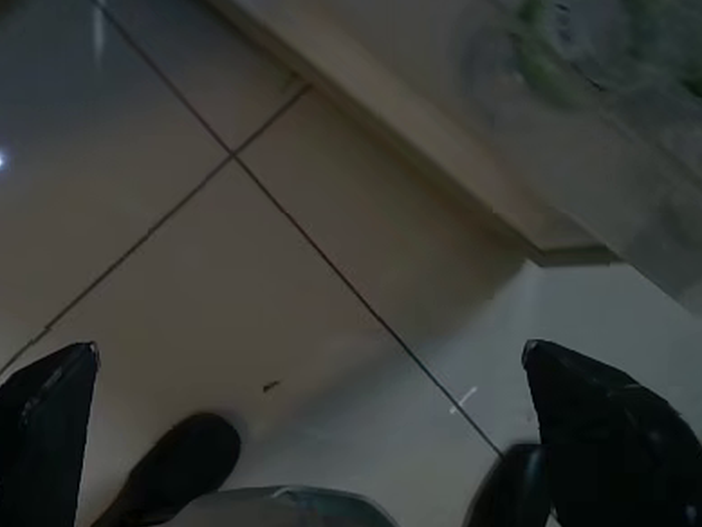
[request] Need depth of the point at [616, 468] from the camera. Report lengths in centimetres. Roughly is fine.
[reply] Approximately 9 cm.
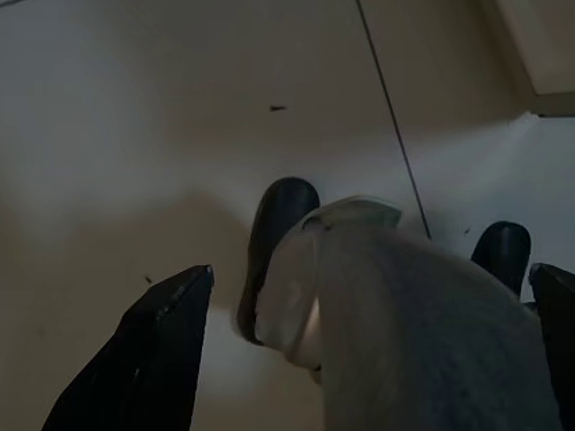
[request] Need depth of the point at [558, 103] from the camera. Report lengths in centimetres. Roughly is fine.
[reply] Approximately 56 cm.
